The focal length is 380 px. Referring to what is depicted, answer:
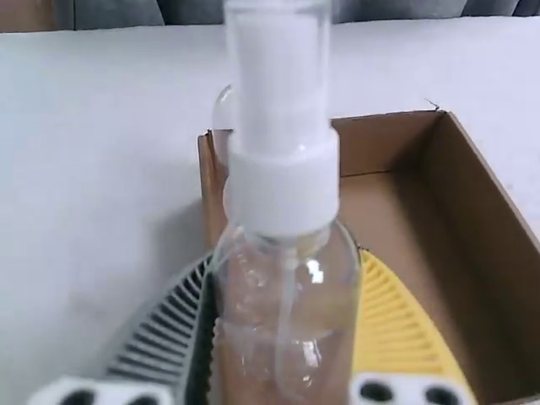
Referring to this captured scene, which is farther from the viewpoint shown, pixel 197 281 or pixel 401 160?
pixel 401 160

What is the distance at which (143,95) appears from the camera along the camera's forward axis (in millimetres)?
332

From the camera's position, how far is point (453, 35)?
388mm

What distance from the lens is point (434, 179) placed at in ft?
0.843

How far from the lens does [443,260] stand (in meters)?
0.234

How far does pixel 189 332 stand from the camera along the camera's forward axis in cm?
9.1

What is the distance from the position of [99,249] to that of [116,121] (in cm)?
11.9

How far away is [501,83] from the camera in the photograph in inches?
13.58

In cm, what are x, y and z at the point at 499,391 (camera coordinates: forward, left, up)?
(19.4, -12.1, -9.8)

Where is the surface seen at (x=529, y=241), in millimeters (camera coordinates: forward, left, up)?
(183, -128, -20)

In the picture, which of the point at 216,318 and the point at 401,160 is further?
the point at 401,160

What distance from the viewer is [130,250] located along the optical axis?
23.9 cm

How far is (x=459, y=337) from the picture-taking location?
0.209 meters

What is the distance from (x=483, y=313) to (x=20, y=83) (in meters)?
0.395

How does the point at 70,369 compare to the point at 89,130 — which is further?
the point at 89,130

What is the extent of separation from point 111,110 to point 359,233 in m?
0.223

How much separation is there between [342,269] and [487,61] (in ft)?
1.196
